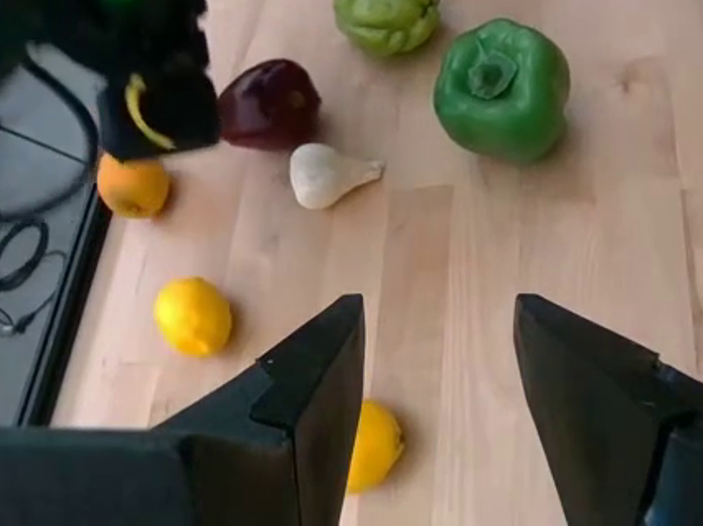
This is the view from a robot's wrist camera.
In this photo, with respect to the garlic bulb near 327,173, does the lemon near 192,309 appear left or right? left
For the red pepper near 268,103 to reach the location of the garlic bulb near 327,173, what distances along the camera's left/right, up/down and forward/back are needed? Give it in centimetres. Positive means right and up and forward. +4.7, -5.6, -2.1
In the image, to move the lemon near 192,309 to the red pepper near 268,103, is the direction down or up? up
Is the lemon near 192,309 too wide for a parallel gripper with a 3 cm stroke? Yes
